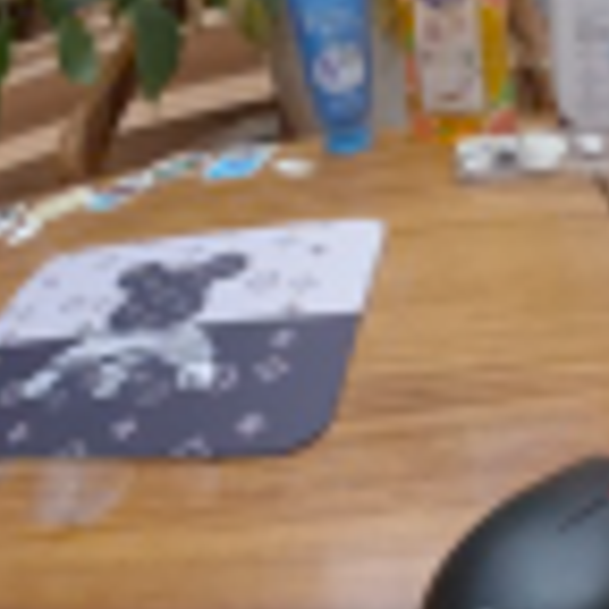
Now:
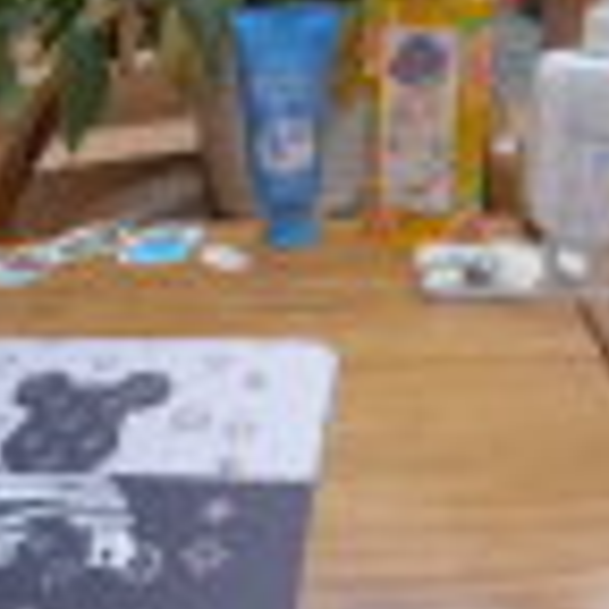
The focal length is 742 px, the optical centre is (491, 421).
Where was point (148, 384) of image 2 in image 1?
[228, 261]
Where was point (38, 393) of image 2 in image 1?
[136, 278]
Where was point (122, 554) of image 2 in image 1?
[204, 375]
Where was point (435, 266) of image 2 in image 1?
[471, 154]
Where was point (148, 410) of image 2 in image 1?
[228, 278]
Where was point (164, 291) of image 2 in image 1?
[242, 197]
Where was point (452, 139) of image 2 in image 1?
[478, 49]
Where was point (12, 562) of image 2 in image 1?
[115, 393]
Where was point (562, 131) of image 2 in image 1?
[575, 33]
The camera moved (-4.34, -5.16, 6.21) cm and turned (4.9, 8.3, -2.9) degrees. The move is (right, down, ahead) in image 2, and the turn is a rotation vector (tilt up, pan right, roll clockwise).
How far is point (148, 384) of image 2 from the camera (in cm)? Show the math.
In image 1: (228, 261)
Lens distortion: too large to triangulate
Depth ≈ 33.6 cm
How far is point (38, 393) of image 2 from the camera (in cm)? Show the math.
In image 1: (136, 278)
Lens distortion: too large to triangulate
Depth ≈ 32.4 cm
